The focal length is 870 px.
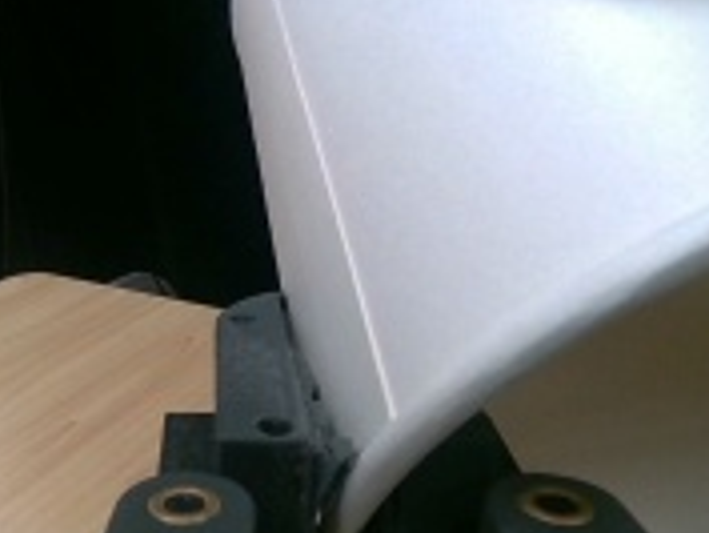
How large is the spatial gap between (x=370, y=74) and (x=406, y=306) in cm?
2.9

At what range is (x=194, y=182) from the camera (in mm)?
1379

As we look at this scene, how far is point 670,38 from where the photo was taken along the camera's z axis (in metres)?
0.074

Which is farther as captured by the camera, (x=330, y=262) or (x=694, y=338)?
(x=694, y=338)

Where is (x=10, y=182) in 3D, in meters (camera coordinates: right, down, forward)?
(-0.558, -0.138, 1.355)

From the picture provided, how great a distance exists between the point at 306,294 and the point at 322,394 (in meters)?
0.012

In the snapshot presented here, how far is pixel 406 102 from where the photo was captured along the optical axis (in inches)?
3.41

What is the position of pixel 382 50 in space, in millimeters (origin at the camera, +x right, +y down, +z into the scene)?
(3, -22, 93)

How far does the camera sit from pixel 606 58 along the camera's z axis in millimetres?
75

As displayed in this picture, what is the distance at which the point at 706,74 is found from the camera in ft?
0.232

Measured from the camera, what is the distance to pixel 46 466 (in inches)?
14.52

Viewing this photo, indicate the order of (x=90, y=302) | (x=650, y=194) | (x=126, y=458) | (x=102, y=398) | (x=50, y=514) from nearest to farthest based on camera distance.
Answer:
(x=650, y=194) → (x=50, y=514) → (x=126, y=458) → (x=102, y=398) → (x=90, y=302)

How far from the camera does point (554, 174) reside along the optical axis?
0.071m

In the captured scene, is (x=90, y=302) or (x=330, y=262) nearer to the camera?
(x=330, y=262)

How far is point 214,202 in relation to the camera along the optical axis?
1.373m

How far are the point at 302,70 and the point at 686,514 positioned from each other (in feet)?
0.348

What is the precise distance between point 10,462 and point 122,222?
1146 mm

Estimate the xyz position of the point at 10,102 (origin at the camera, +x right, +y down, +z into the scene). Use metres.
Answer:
(-0.539, -0.259, 1.316)

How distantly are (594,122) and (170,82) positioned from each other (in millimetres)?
1316

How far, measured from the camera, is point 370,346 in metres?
0.079

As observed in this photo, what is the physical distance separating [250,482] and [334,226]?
0.091 ft

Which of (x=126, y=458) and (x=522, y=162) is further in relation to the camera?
(x=126, y=458)

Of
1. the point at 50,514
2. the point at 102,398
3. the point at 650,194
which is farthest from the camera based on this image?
the point at 102,398
